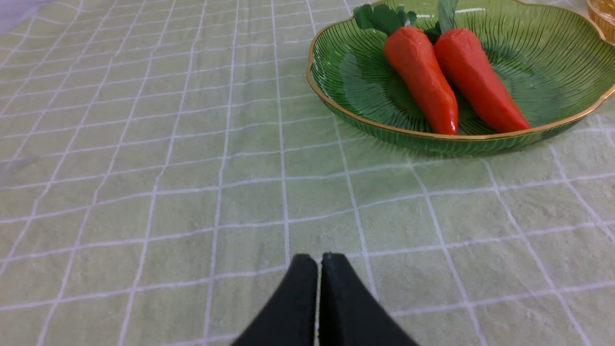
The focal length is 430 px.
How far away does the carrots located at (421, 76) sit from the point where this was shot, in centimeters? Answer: The camera is 35.7cm from the carrots located at (421, 76).
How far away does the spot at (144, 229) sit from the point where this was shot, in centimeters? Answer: The camera is 30.0cm from the spot at (144, 229).
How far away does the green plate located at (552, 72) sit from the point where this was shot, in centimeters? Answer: The camera is 37.9cm from the green plate located at (552, 72).
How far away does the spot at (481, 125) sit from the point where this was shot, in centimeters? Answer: The camera is 34.4cm from the spot at (481, 125).
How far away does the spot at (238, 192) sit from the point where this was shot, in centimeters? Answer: The camera is 31.9cm from the spot at (238, 192).
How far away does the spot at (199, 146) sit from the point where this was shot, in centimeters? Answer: The camera is 36.9cm from the spot at (199, 146).
